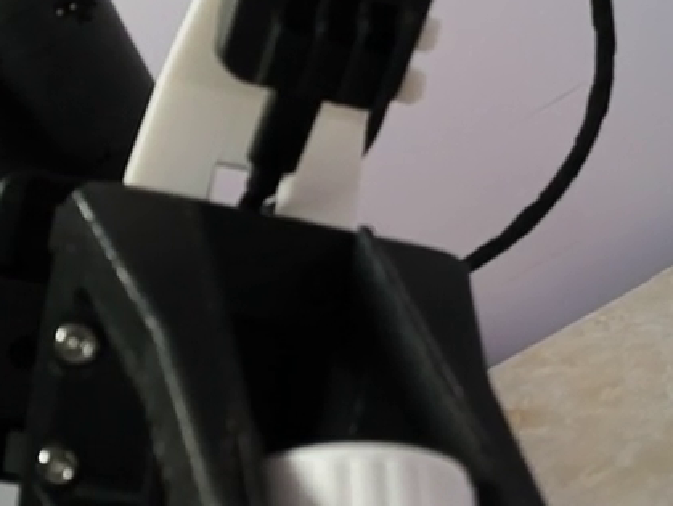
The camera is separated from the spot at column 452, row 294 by 14 cm.
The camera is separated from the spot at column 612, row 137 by 74 cm.
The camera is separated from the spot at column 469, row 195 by 72 cm.
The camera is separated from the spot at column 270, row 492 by 9 cm.
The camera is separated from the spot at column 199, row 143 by 16 cm.
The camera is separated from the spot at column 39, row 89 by 21 cm.
